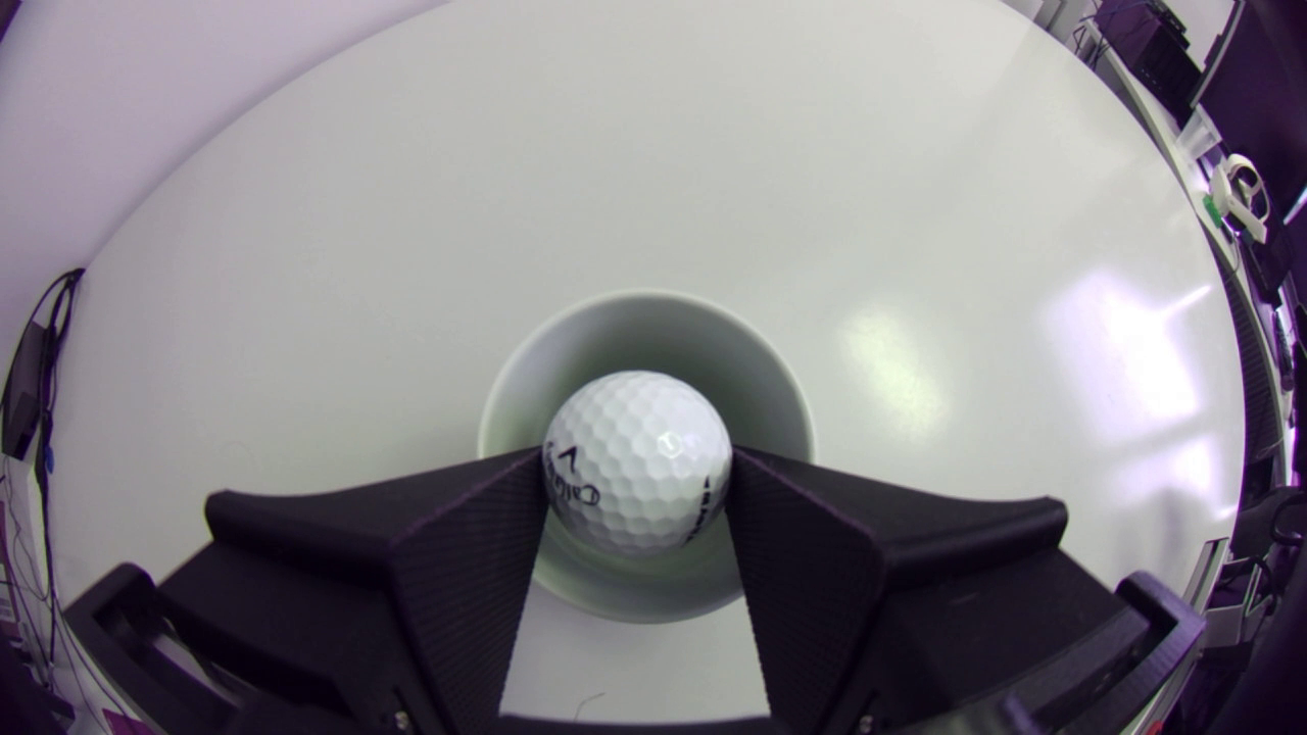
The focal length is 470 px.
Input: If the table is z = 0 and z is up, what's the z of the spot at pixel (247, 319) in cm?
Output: 0.0 centimeters
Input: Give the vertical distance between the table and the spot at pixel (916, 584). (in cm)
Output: 14.7 centimeters
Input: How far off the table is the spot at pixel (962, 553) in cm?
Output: 15.1 centimeters
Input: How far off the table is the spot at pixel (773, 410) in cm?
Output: 5.7 centimeters
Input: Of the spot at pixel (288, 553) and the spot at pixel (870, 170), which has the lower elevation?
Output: the spot at pixel (870, 170)
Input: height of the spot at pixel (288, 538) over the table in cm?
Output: 15.4 centimeters
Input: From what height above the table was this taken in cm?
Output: 20.6 centimeters
